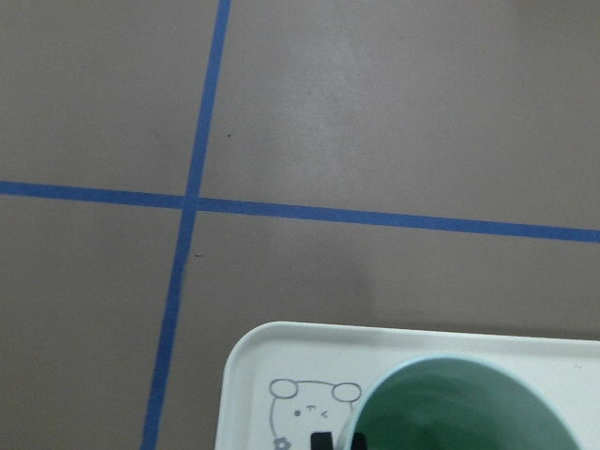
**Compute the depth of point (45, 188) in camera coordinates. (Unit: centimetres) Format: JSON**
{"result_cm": 31.2}

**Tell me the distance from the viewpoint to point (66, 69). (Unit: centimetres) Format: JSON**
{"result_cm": 34.0}

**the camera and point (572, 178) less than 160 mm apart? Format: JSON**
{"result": false}

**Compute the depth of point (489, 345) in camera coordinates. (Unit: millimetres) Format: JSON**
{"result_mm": 298}

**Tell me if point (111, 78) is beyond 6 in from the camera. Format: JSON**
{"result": true}

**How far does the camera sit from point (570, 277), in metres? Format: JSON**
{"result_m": 0.321}

